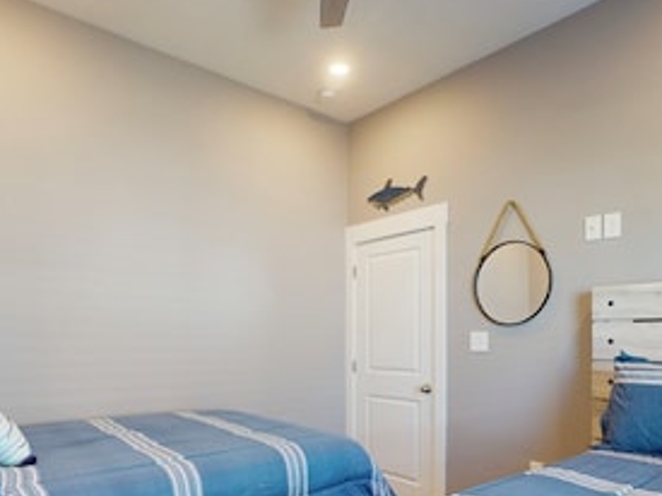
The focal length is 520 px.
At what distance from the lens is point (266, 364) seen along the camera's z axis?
11.4 ft

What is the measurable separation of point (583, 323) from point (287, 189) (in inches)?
84.0

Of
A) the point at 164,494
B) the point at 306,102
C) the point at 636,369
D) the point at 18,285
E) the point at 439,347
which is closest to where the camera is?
the point at 164,494

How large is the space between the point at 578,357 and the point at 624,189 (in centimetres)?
84

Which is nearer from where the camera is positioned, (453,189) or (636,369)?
(636,369)

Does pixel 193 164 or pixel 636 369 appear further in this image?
pixel 193 164

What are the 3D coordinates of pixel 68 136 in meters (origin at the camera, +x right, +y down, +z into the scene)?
(-1.39, -0.56, 2.92)

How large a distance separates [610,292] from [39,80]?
301 centimetres

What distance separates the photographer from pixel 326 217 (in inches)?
156

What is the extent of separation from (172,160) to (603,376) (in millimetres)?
2646

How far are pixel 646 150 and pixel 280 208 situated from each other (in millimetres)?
2208

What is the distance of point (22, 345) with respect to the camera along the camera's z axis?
2618 millimetres

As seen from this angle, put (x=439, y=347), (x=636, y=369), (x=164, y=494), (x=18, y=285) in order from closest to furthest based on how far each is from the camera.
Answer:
(x=164, y=494)
(x=636, y=369)
(x=18, y=285)
(x=439, y=347)

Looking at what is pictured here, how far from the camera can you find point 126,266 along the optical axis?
3014mm

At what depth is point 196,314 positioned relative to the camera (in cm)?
322

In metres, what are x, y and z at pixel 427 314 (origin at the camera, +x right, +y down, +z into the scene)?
(0.62, 0.46, 3.35)

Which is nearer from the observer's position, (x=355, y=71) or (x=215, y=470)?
(x=215, y=470)

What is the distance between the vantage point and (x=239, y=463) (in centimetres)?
177

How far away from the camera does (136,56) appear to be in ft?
10.5

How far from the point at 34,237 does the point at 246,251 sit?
122 cm

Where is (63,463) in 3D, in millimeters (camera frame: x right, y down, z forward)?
(-925, 757, 1748)

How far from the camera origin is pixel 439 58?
3.28 m

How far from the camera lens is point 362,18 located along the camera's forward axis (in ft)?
9.49
